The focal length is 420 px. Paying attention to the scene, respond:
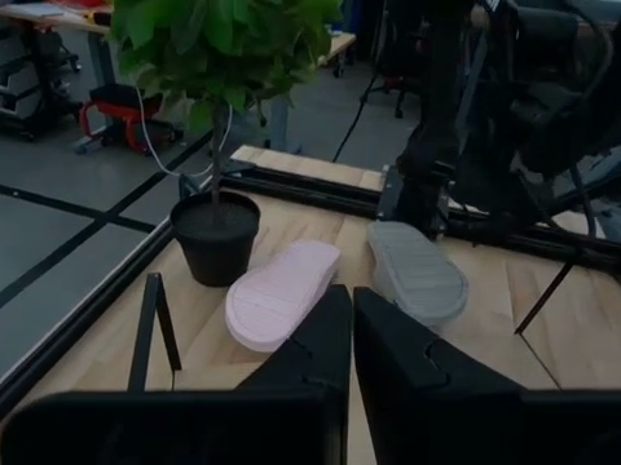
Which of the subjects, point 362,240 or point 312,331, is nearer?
point 312,331

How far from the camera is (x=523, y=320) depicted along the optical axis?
0.58 m

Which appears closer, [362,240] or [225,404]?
[225,404]

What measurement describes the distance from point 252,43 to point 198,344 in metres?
0.36

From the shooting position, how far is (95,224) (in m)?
2.23

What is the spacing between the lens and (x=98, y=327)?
1.756 ft

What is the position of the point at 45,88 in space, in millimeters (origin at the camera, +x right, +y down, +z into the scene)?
(-1894, -1032, 2990)

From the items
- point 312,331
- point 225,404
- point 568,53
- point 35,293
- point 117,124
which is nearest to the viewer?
point 225,404

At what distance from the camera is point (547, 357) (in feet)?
1.80

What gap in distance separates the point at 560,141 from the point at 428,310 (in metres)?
0.23

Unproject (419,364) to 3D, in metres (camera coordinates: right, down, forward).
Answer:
(0.017, 0.021, 0.065)

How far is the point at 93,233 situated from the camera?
2165 millimetres

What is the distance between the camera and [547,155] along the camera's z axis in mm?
411

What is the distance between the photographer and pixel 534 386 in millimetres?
506

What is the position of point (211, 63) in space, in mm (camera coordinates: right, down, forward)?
(-85, -146, 363)

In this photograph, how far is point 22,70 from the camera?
109.61 inches

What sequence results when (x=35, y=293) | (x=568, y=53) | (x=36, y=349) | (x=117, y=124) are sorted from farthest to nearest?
(x=117, y=124), (x=35, y=293), (x=36, y=349), (x=568, y=53)

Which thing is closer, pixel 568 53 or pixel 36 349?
pixel 568 53

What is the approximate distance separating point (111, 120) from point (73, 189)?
728 millimetres

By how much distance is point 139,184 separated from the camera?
2588mm

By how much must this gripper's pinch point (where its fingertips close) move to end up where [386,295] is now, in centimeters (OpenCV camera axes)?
(9.4, 6.7, 47.1)

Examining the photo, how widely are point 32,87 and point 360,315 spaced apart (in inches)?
139.79

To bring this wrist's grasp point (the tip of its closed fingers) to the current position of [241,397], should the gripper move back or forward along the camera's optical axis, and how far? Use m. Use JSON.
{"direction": "back", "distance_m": 0.073}

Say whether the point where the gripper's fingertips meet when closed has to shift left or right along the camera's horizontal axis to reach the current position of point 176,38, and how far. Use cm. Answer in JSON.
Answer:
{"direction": "left", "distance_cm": 11.6}

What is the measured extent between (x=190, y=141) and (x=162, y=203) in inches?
34.39

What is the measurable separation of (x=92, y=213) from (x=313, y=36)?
7.381 feet

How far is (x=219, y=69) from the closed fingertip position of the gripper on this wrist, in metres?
0.32
